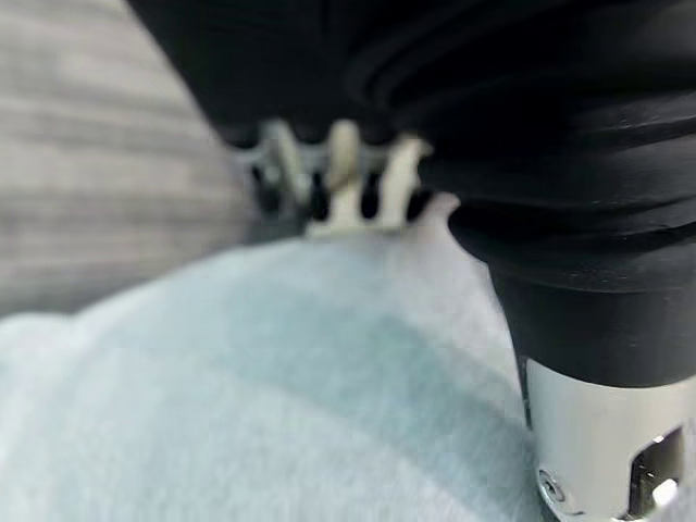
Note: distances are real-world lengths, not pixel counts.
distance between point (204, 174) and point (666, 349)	40.1 cm
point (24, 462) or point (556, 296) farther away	Point (24, 462)
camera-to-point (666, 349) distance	8.9 cm
